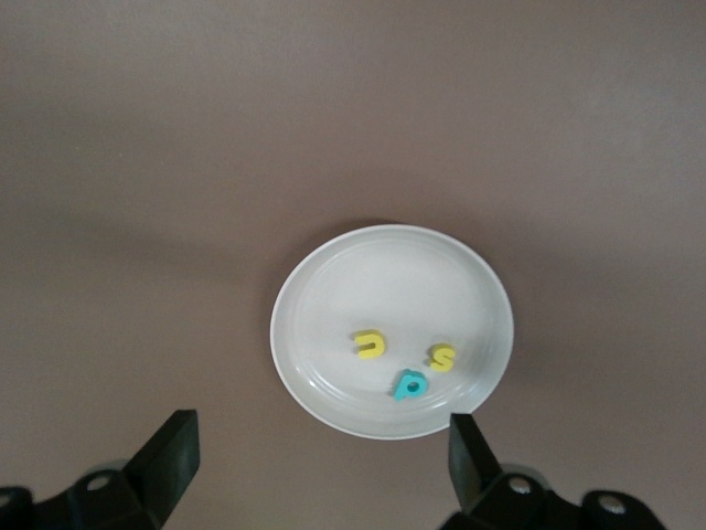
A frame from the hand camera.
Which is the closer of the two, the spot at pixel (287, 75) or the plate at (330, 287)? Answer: The spot at pixel (287, 75)
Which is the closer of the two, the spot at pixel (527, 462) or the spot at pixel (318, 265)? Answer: The spot at pixel (318, 265)
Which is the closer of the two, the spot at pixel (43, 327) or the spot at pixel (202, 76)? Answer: The spot at pixel (202, 76)
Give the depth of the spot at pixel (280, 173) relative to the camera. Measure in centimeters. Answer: ~33.0 centimetres
